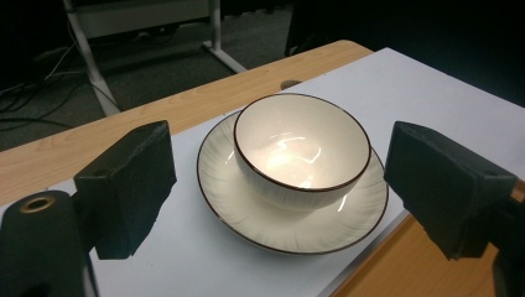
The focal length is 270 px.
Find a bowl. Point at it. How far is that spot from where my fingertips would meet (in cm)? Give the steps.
Where the fingertips would meet: at (274, 137), depth ≈ 10.8 cm
Bowl: at (301, 141), depth ≈ 30.5 cm
Forward = object depth − fingertip depth = 30.5 − 10.8 = 19.7 cm
Right of the fingertips ≈ 3.9 cm
Down from the fingertips ≈ -0.3 cm
Total distance = √(forward² + right² + down²) = √(19.7² + 3.9² + (-0.3)²) = 20.1 cm
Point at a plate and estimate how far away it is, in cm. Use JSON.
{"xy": [323, 230], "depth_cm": 23.5}
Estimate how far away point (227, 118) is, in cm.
30.1
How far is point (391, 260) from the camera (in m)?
0.229
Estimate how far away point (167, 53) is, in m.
1.789
